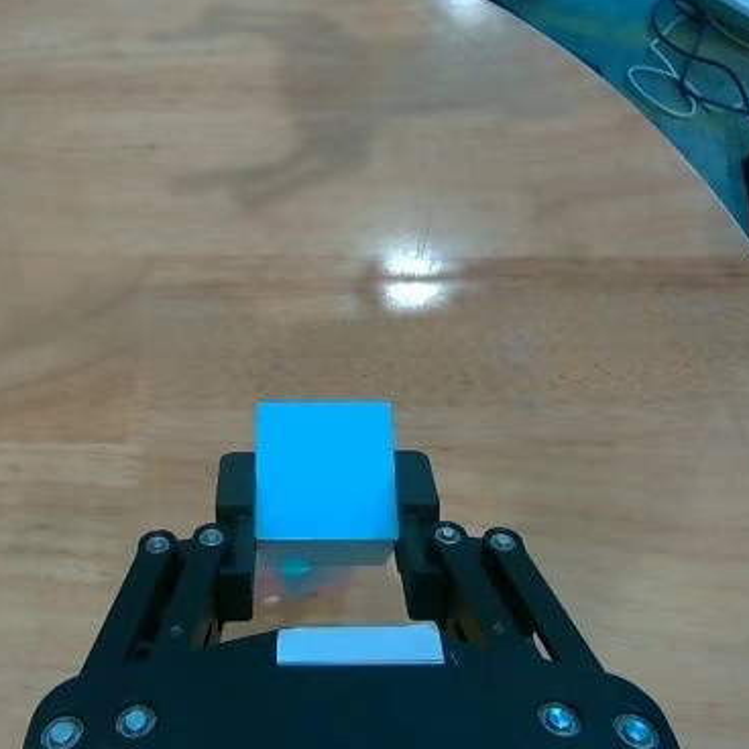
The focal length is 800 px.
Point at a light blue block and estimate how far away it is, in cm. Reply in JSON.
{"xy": [328, 489], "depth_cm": 16.5}
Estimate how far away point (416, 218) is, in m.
0.317
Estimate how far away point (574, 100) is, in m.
0.351
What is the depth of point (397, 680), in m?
0.101
